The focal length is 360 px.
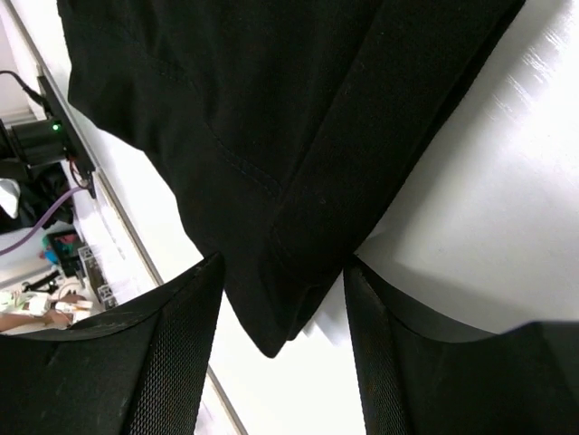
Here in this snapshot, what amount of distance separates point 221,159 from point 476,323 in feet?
0.413

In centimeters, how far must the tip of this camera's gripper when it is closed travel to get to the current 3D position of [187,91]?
10.3

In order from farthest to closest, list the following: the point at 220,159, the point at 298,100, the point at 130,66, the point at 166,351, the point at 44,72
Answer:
the point at 44,72, the point at 130,66, the point at 220,159, the point at 298,100, the point at 166,351

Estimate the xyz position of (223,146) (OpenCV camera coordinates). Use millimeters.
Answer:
(-33, -31, 160)

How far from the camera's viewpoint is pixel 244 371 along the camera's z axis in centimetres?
31.0

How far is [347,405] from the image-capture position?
193 millimetres

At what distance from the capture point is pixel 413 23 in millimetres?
81

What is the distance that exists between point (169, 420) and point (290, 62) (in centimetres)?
11.1

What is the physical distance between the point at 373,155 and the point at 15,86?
88.5cm

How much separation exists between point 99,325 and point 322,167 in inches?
2.82

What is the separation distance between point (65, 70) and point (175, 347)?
1.521ft

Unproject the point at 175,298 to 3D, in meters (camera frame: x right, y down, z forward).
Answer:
(-0.032, 0.022, 0.093)

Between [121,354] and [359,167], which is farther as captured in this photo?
[359,167]

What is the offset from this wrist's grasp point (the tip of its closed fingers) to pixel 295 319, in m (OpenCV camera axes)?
(0.005, 0.027, 0.008)

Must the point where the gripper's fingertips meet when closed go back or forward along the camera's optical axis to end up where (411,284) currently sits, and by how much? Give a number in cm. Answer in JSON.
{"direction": "back", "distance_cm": 2.1}

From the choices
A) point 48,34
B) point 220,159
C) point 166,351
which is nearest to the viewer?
point 166,351

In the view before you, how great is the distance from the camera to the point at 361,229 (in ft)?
0.378

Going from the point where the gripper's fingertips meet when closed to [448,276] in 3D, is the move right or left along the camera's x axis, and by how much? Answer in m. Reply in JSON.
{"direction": "right", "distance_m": 0.055}

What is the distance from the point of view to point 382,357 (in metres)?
0.081

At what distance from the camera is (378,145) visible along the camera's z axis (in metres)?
0.098

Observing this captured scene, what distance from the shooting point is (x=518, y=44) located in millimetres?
78

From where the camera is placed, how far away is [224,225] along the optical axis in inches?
7.15

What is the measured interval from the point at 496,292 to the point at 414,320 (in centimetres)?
4.1

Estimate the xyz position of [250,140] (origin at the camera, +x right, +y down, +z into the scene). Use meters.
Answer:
(-0.020, -0.030, 0.146)

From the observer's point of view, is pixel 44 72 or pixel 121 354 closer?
pixel 121 354

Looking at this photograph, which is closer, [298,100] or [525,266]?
[525,266]

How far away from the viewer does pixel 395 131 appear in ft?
0.309
